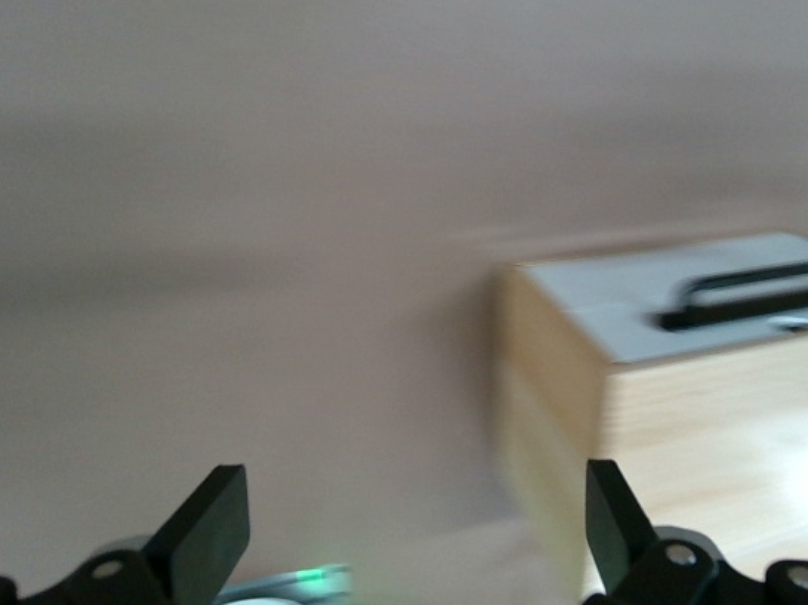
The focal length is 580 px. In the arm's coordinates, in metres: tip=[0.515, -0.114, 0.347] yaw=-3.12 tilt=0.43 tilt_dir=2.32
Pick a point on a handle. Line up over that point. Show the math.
Handle: at (690, 315)
Where the gripper would land: (317, 174)
Gap right in the image: about 0.252 m
Gap up in the image: about -0.091 m
Image right, in the arm's axes = (cos(yaw), sin(yaw)) = (cos(-3.12), sin(-3.12)) = (-1.000, -0.022)
Image up, in the arm's axes = (-sin(yaw), cos(yaw)) = (0.022, -1.000)
Move = gap right * image right + gap up * image up = 0.252 * (-1.000, -0.022) + (-0.091) * (0.022, -1.000) = (-0.254, 0.085) m
Target = tip + move = (0.515, -0.114) + (-0.254, 0.085) = (0.261, -0.029) m
Length of the move = sqrt((-0.254)^2 + 0.085^2) = 0.268 m
Lined up already (within 0.02 m)? 0.268 >= 0.02, so no
